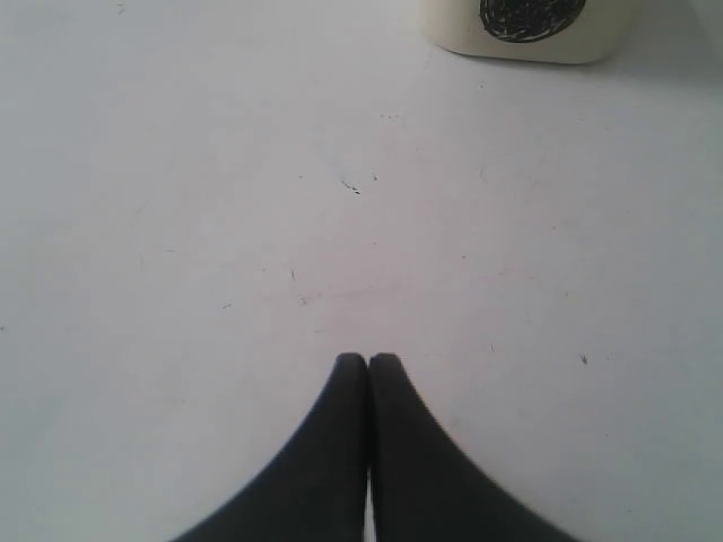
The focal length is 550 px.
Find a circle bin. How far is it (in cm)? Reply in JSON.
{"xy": [526, 23], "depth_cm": 37.5}
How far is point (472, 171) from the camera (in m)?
0.328
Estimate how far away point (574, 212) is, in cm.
31.0
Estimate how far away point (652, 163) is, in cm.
34.3
